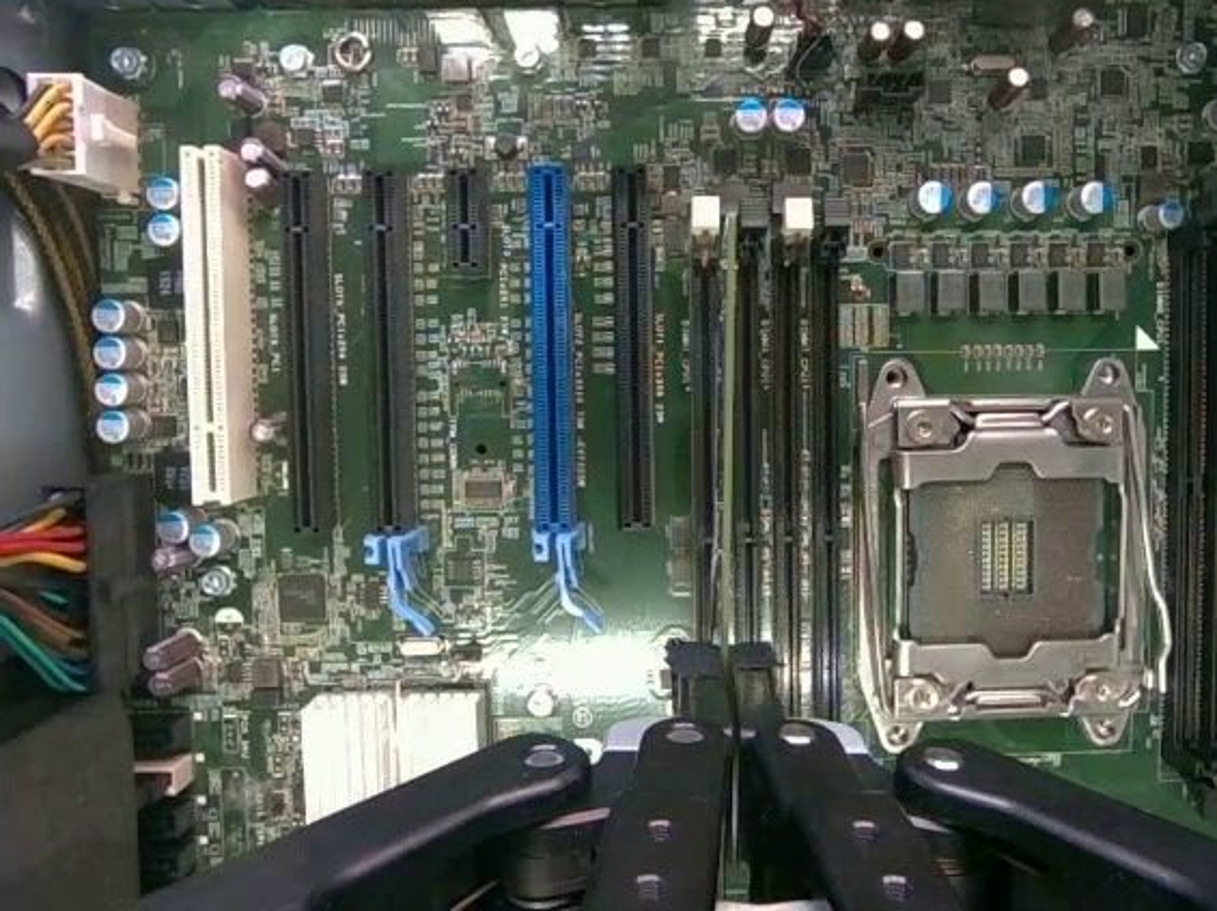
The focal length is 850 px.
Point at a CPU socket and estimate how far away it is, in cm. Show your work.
Pixel: (1006, 586)
Edge pixels: (1006, 398), (1016, 716)
Size in pixels = √((1016 - 1006)² + (716 - 398)²) = 318 px
Actual size ≈ 8.3 cm
Depth = focal length · actual size / size in pixels = 850 · 8.3 / 318 = 22.2 cm
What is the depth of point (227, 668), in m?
0.219
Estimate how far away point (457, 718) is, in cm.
21.4
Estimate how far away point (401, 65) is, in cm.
21.4
